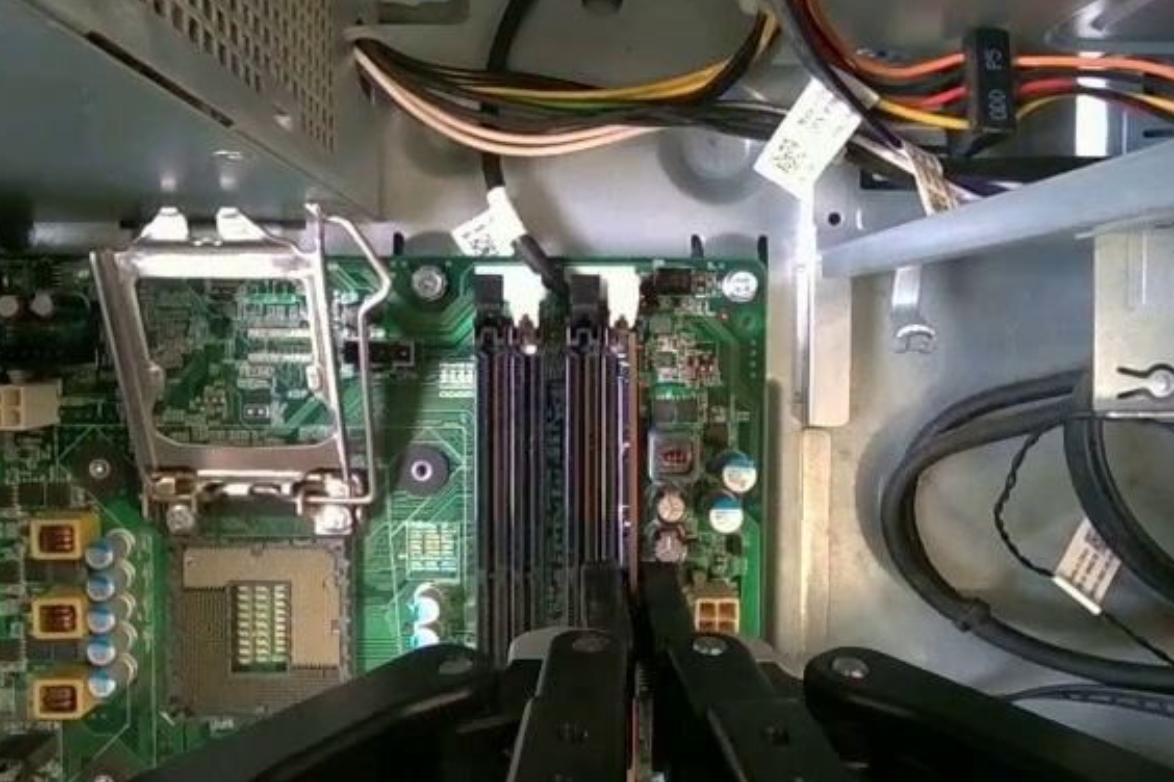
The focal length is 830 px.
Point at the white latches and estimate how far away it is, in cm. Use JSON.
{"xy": [625, 296], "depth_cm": 17.7}
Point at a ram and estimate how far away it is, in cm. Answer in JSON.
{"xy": [629, 481], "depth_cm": 18.7}
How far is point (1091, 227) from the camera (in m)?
0.099
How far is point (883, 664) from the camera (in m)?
0.109
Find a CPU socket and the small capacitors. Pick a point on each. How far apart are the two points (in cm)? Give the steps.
CPU socket: pixel (263, 627), depth ≈ 19.2 cm
Small capacitors: pixel (727, 518), depth ≈ 18.6 cm
Difference in the image plane ≈ 11.1 cm
Depth difference = 19.2 − 18.6 = 0.6 cm
Total distance = √(difference in the image plane² + depth difference²) = √(11.1² + 0.6²) = 11.1 cm
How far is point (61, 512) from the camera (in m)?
0.186
